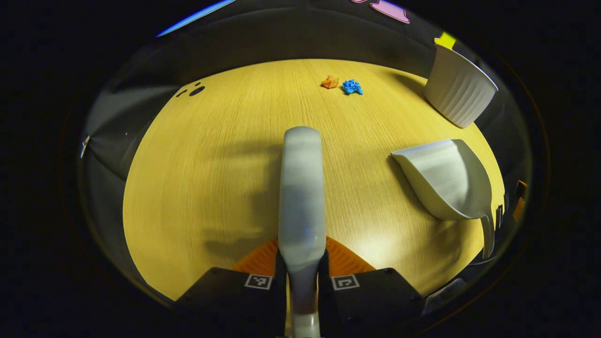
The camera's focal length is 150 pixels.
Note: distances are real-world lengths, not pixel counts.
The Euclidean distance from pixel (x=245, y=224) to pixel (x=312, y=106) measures 9 in.
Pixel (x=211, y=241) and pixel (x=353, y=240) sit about 6 in from each other.
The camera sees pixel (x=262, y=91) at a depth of 10 in.
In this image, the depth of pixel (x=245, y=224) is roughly 6 in.
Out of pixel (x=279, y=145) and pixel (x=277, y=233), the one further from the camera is pixel (x=279, y=145).
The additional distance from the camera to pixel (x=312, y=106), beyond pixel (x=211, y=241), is 4 in.
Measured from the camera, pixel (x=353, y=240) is 6 in away.
